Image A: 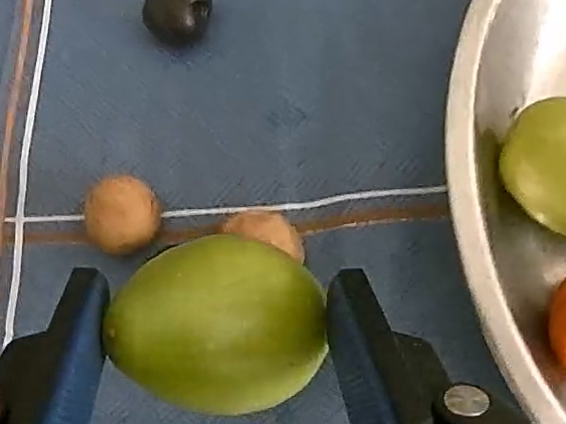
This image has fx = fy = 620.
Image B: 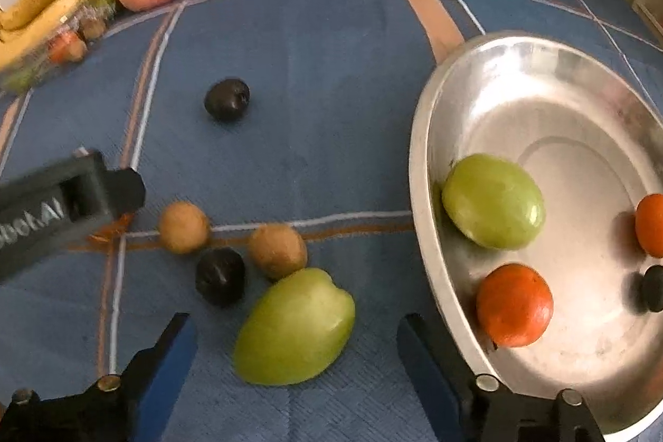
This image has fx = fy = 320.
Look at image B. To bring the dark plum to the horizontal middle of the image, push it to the right.
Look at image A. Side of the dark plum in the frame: left.
